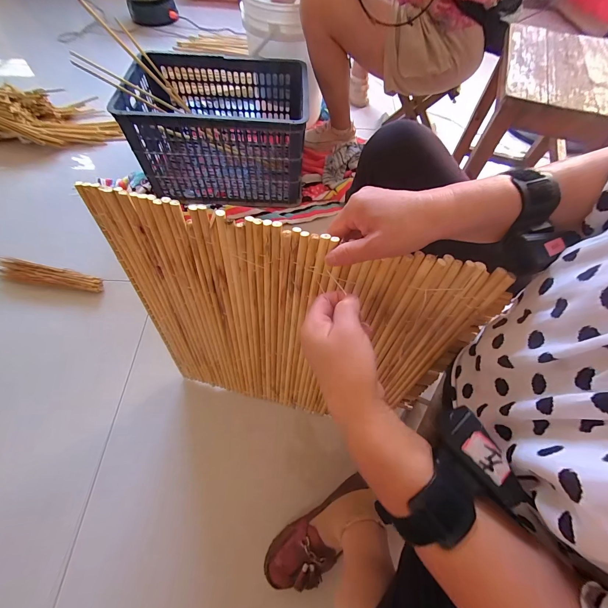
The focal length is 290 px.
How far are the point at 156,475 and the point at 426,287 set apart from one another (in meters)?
0.670

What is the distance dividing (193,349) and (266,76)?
2.851ft

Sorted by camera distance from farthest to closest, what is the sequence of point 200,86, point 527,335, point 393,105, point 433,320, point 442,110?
point 393,105, point 442,110, point 200,86, point 433,320, point 527,335

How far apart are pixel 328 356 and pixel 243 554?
21.82 inches

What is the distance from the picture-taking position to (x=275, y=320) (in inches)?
15.99

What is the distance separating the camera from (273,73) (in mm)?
878

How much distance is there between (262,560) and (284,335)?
45.7 centimetres

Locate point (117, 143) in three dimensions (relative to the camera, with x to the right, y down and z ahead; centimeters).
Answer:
(-69.0, -59.4, 105.3)

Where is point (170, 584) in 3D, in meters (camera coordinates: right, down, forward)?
(-0.229, 0.483, 0.490)

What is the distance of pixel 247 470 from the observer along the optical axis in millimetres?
654

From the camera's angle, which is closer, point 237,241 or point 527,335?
point 527,335

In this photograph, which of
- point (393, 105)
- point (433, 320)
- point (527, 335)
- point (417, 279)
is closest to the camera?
point (527, 335)

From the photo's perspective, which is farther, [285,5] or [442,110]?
[442,110]

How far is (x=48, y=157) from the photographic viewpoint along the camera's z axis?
1.028 m

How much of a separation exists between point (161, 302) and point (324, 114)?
3.677 ft

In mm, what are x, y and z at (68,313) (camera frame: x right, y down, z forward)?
(-634, 26, 767)

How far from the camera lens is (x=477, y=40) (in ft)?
2.501

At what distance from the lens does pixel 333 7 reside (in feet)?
2.295

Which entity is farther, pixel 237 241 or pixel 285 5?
pixel 285 5

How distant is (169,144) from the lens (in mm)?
761

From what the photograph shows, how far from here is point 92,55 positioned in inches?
57.01

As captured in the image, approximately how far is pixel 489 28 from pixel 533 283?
0.914 metres

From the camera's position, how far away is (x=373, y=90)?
122.8 cm
